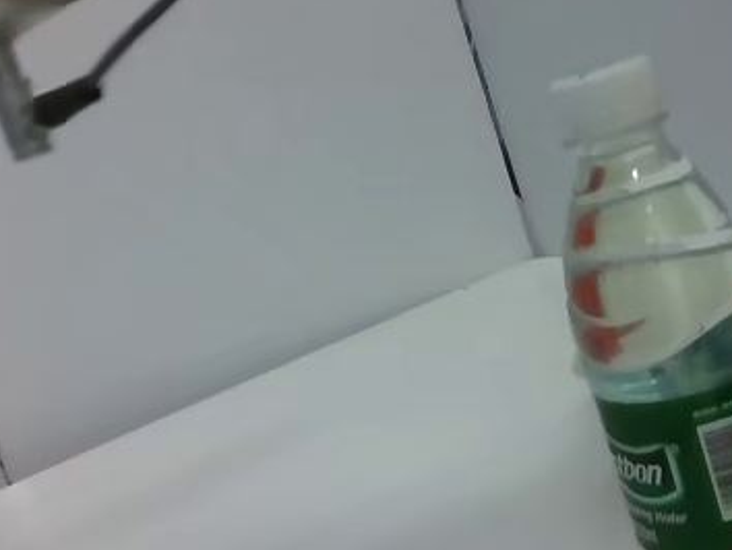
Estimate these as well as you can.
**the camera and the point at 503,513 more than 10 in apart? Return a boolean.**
true

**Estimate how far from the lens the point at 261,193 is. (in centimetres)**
88.3 cm

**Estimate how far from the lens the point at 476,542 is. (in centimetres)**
51.2 cm

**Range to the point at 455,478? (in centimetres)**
58.6 cm

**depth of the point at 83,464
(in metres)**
0.811 m

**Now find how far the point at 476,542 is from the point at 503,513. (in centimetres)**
2.4 cm

